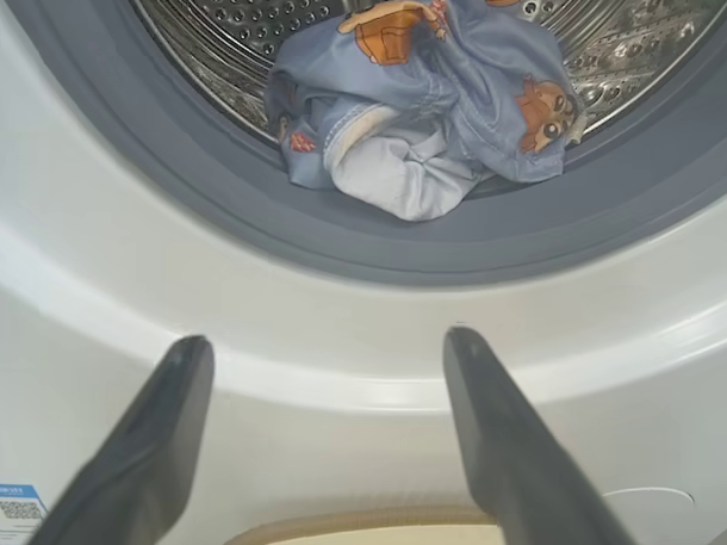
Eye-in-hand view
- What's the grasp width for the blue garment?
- 104 mm
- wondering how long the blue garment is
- 150 mm
